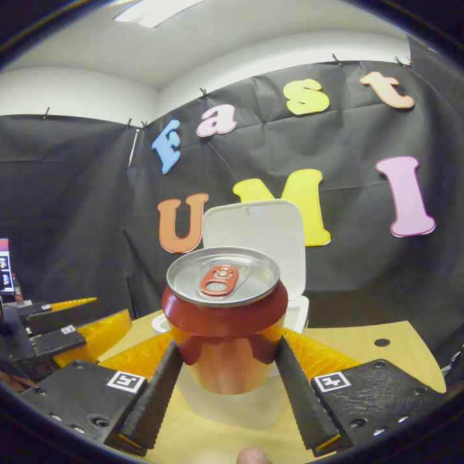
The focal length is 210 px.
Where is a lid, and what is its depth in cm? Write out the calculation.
Location: (221, 276)
Edges: (167, 276), (279, 276)
Size in the image = 279 - 167 = 112 px
True size ≈ 5.3 cm
Depth = focal length * true size / size in the image = 210 * 5.3 / 112 = 9.9 cm
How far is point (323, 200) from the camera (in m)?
0.63
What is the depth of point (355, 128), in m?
0.55
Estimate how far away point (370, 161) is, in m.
0.53
